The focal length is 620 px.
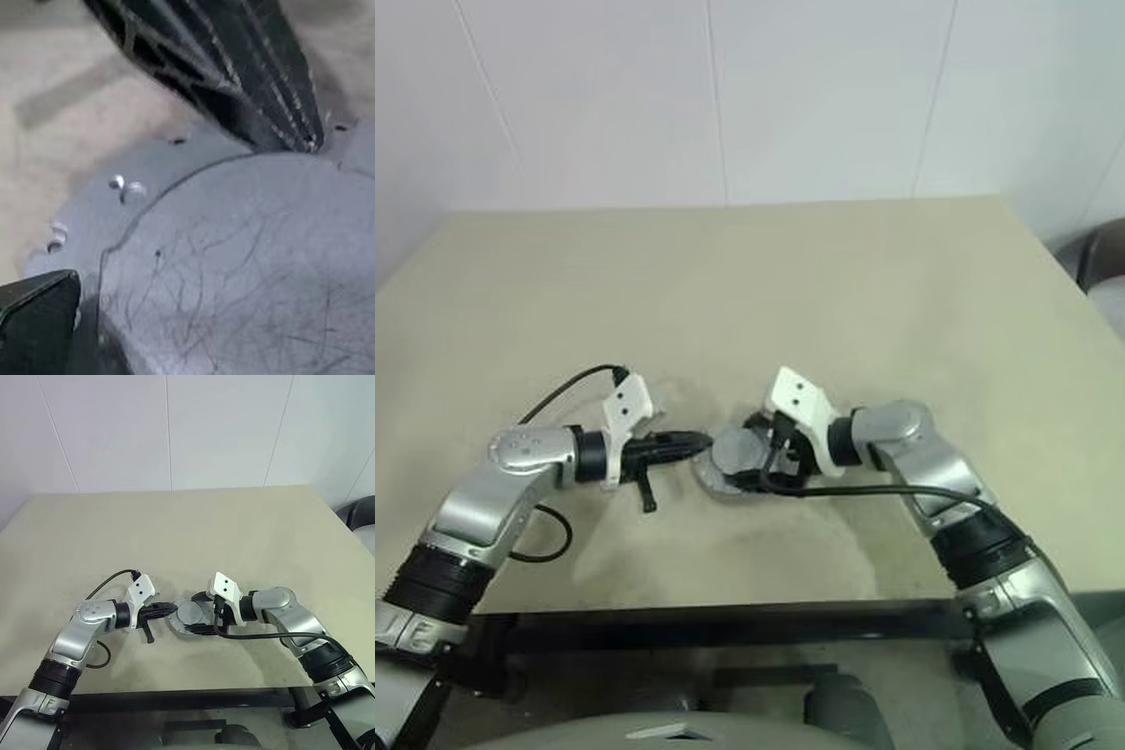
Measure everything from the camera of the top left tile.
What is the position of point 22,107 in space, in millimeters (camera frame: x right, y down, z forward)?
(-54, -26, 210)

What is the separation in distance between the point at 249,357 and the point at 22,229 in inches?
4.09

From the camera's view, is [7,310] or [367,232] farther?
[367,232]

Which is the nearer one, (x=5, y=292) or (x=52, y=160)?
(x=5, y=292)

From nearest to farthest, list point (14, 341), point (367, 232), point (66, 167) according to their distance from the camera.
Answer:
point (14, 341), point (367, 232), point (66, 167)

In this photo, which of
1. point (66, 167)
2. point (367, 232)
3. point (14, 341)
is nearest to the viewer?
point (14, 341)

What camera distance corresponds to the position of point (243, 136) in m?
0.125

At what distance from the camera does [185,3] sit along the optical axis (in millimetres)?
118

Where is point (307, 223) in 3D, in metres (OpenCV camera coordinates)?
(0.021, 0.006, 0.104)

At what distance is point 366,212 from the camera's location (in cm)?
10.4

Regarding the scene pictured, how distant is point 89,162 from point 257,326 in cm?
10.9

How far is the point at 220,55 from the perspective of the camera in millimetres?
117

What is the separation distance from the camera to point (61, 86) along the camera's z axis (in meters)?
0.214

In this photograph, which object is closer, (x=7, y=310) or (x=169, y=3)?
(x=7, y=310)

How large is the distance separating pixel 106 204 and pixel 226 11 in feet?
0.139

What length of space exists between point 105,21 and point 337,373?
0.286 feet

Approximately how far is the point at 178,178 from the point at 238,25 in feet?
0.101

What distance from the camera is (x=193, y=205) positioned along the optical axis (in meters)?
0.109

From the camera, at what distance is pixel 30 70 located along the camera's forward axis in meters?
0.221

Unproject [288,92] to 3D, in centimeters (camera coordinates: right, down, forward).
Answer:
(2.0, -1.8, 11.9)

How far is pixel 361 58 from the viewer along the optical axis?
20.5cm

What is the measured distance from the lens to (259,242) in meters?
0.103

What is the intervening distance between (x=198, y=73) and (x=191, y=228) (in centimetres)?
3.5
